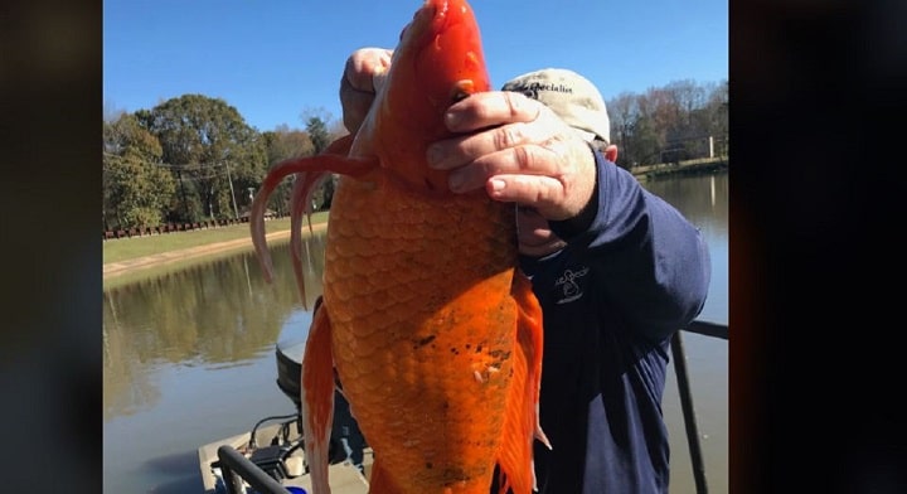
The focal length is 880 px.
The beige baseball cap — depth, in feet? Just the number. 4.8
